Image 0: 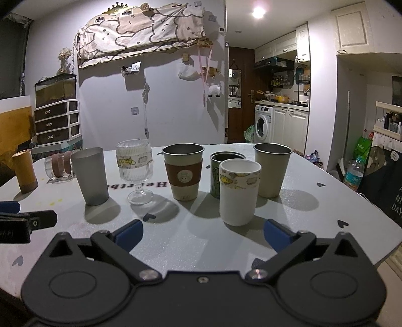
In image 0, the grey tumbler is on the left.
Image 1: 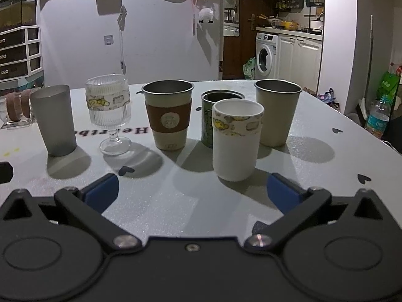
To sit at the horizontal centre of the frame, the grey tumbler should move right.
